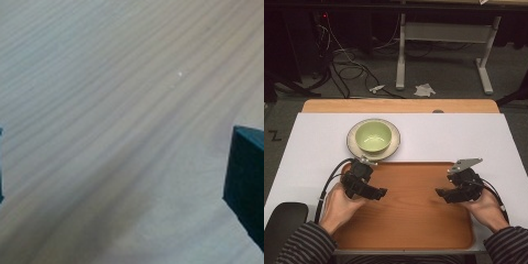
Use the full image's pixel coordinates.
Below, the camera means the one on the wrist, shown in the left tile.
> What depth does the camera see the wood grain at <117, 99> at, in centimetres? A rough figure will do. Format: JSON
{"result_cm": 14}
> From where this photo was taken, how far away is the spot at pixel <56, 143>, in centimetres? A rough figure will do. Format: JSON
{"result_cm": 13}
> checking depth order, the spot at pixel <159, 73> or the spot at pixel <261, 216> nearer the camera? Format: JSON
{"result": "spot at pixel <261, 216>"}
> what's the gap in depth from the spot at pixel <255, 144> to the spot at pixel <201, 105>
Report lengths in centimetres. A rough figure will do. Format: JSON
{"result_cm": 6}
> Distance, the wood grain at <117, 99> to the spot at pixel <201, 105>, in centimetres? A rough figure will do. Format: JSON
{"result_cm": 4}
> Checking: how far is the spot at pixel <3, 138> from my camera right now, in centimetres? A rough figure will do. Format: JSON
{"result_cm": 13}
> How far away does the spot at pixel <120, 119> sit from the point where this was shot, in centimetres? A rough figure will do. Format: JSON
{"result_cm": 14}
